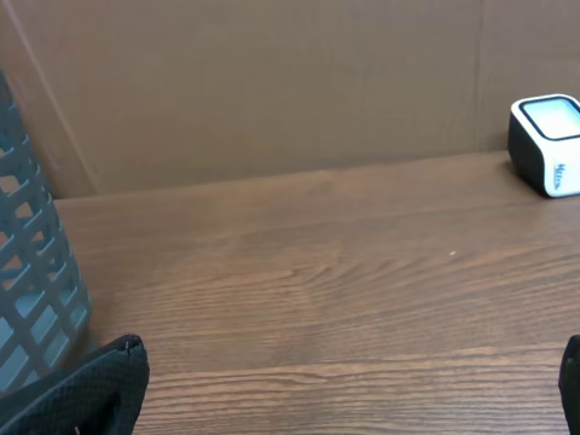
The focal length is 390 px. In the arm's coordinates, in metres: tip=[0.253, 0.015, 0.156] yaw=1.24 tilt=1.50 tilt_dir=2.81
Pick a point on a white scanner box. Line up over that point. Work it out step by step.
White scanner box: at (563, 149)
Where the gripper would land: below the image
Gap right in the image ~ 0.235 m
Gap up in the image ~ 0.353 m
Image right, in the arm's axes = (cos(yaw), sin(yaw)) = (cos(1.24), sin(1.24)) = (0.325, 0.946)
Image up, in the arm's axes = (-sin(yaw), cos(yaw)) = (-0.946, 0.325)
Move = gap right * image right + gap up * image up = 0.235 * (0.325, 0.946) + 0.353 * (-0.946, 0.325) = (-0.258, 0.337) m
Target = tip + move = (0.253, 0.015) + (-0.258, 0.337) = (-0.005, 0.352) m
Length of the move = sqrt((-0.258)**2 + 0.337**2) = 0.424 m
Already lined up (within 0.02 m)? 0.424 >= 0.02, so no
